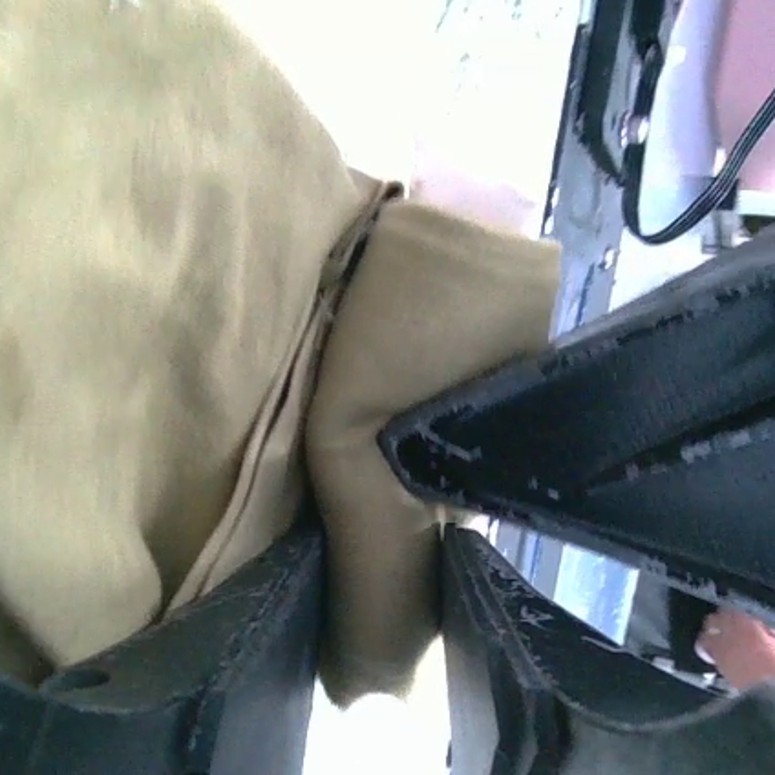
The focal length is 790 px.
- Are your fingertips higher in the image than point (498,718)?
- Yep.
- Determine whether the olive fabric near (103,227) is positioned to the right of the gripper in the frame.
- nope
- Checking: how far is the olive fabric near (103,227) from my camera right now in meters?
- Its depth is about 0.088 meters.
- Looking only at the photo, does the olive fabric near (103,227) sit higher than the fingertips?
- Yep.
